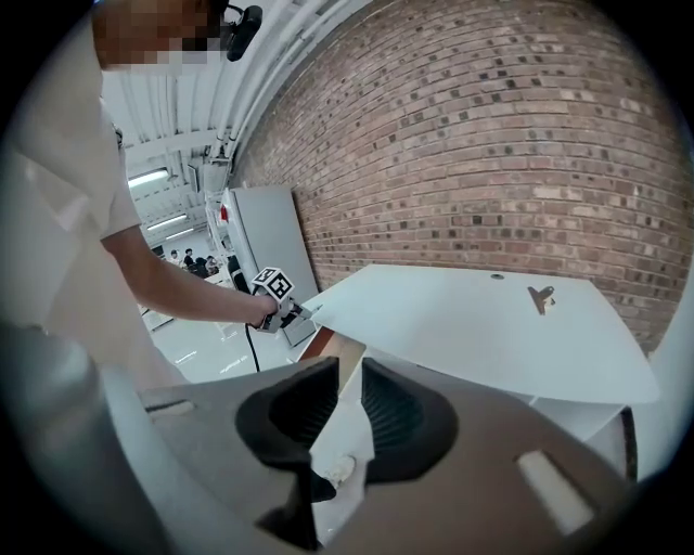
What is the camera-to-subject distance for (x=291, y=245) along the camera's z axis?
4.696ft

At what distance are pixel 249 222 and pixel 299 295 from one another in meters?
0.788

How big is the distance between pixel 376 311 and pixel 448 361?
0.296m

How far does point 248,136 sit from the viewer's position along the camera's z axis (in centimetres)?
164.7

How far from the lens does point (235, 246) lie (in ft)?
4.384

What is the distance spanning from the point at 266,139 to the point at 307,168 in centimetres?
91.2

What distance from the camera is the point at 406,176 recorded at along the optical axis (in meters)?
0.747

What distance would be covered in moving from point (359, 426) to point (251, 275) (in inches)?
53.58

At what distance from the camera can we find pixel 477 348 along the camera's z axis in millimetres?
320

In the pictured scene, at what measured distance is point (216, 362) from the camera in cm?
144.2

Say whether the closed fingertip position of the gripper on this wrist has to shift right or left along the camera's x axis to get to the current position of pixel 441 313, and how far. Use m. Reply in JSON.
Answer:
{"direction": "right", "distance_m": 0.307}

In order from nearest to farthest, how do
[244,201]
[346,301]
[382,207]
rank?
[346,301] < [382,207] < [244,201]

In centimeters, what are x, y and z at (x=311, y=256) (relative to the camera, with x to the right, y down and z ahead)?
(-36.5, -19.2, 163.1)

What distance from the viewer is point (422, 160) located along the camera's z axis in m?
0.661

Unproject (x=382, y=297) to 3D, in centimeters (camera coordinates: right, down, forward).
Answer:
(14.0, 9.1, 66.1)

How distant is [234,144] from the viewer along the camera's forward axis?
161.0cm

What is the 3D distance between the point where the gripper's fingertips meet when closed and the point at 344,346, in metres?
0.696

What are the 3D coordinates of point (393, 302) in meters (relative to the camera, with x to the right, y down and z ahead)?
(0.171, 0.105, 0.606)

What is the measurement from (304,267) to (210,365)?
157.7 cm

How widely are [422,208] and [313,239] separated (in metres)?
1.008

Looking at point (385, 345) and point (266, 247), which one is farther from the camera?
point (266, 247)

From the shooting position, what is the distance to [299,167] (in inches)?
49.13

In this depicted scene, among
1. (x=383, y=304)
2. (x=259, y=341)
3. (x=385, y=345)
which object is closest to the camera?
(x=385, y=345)

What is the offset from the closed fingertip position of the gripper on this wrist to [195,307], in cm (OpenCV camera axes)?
(-28.0, 0.7, 13.5)

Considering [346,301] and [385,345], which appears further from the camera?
[346,301]

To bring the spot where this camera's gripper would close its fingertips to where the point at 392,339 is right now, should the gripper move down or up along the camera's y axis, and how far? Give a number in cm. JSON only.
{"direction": "down", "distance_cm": 12.7}
